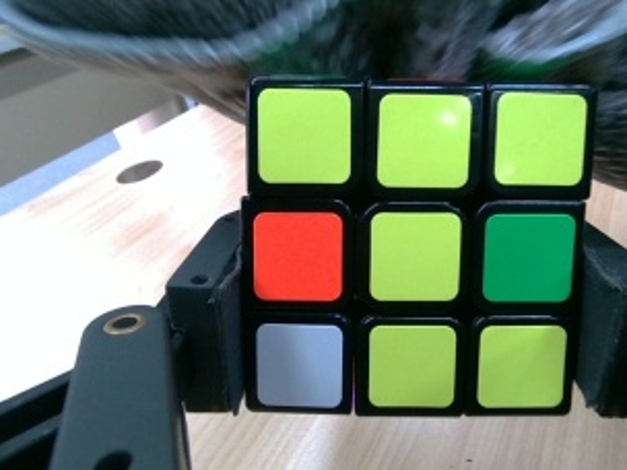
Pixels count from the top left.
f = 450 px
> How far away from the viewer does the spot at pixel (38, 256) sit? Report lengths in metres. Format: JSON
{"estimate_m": 0.384}
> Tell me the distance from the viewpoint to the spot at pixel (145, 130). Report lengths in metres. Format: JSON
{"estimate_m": 1.819}
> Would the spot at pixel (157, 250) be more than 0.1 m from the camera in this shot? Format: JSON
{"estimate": true}
